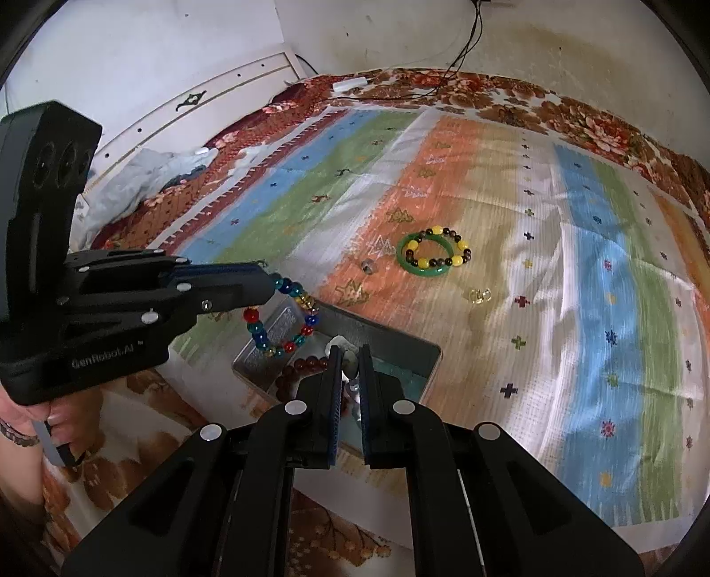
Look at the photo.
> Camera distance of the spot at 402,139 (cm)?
Roughly 55.0 cm.
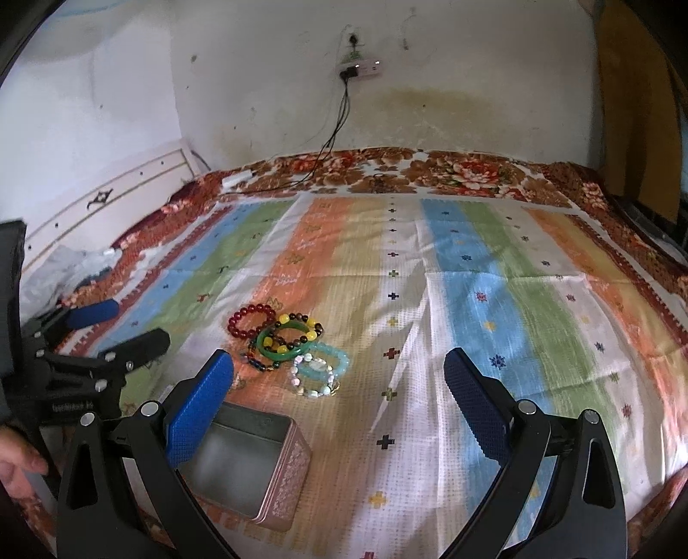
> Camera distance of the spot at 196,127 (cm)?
Roughly 106.7 cm.
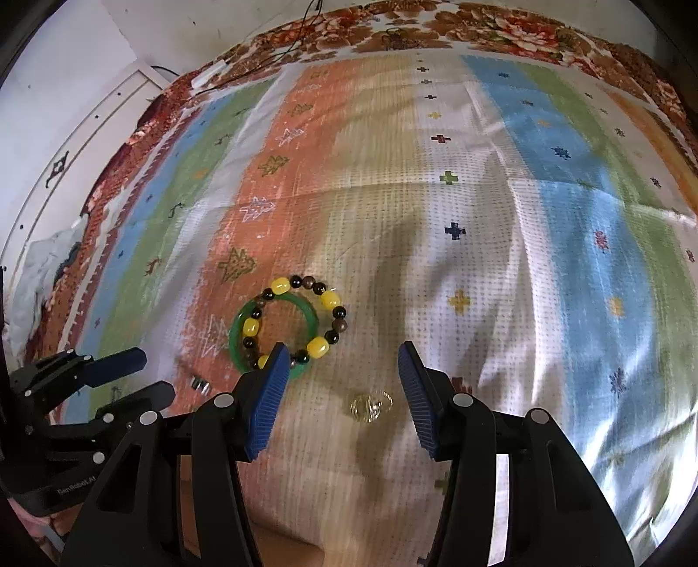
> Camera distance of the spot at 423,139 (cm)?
Roughly 24.0 cm.
